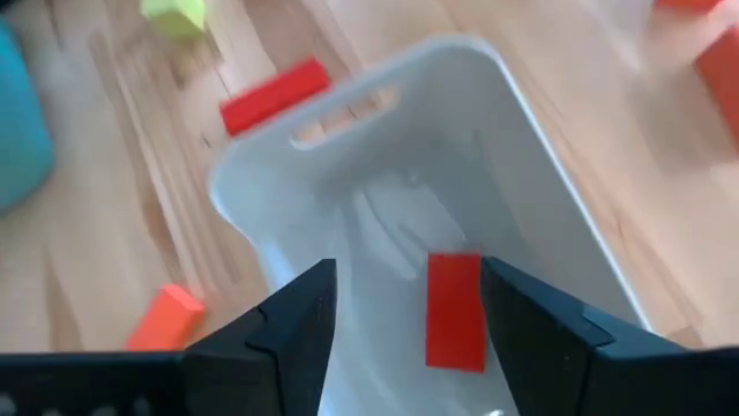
- Would the hand remain short of the red block at pixel (456,312) following a 3.4 centimetres forward move along its axis?
(A) Yes
(B) No
- A
- Compute the left/right, up/down and forward/back components of the move to the white tray at pixel (543,186), in the hand frame.
(A) left by 6.2 centimetres, then up by 0.8 centimetres, then forward by 6.0 centimetres
(B) right by 6.2 centimetres, then up by 0.8 centimetres, then forward by 6.0 centimetres
- B
- What up/down adjustment of the end effector, in its own frame, centers it on the red block at pixel (456,312)?
(A) down by 6.6 centimetres
(B) up by 6.6 centimetres
- A
- Which side of the fingers is the red block at pixel (456,312) on, and how far over?
(A) left by 3.2 centimetres
(B) right by 3.2 centimetres
- B
